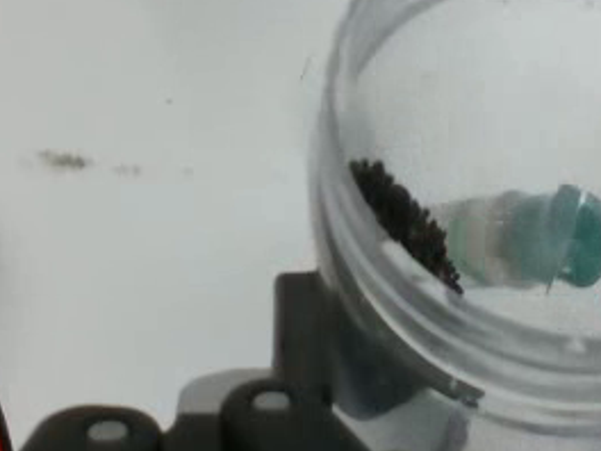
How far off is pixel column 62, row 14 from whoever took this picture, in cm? 45.0 cm.
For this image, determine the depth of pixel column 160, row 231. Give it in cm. 47.2 cm.
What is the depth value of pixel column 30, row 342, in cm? 43.5 cm.
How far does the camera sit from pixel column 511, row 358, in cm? 15.4 cm.
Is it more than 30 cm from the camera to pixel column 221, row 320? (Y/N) Y.
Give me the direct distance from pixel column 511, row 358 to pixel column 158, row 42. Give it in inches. 13.4 in.
